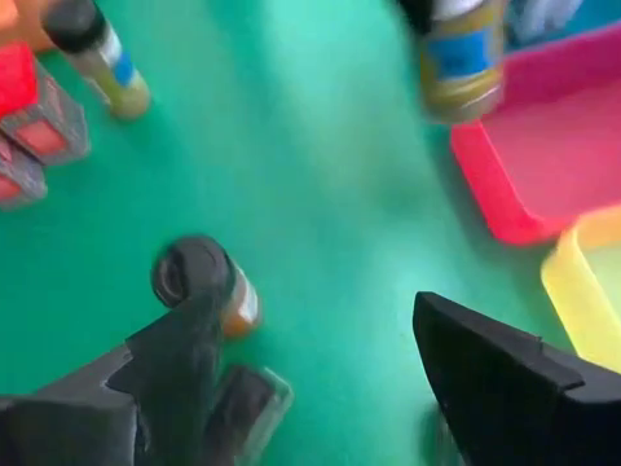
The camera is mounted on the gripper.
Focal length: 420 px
Q1. Give the depth of the surface at [58, 352] relative to the camera.
A1. 317 millimeters.

Q2. In three-dimensional space, how far apart are the surface at [197, 317] and the surface at [373, 334]?
A2. 241 millimeters.

Q3. Does the surface at [347, 42] sit beyond the 300 millimeters mark from the camera? Answer yes or no.
A3. Yes.

Q4. Compute the depth of the surface at [373, 334] in camera coordinates.
A4. 309 millimeters.

Q5. Give me the direct distance from the surface at [598, 256] to the surface at [541, 118].
A5. 123 millimeters.

Q6. Quick one: depth of the surface at [18, 246]?
A6. 355 millimeters.

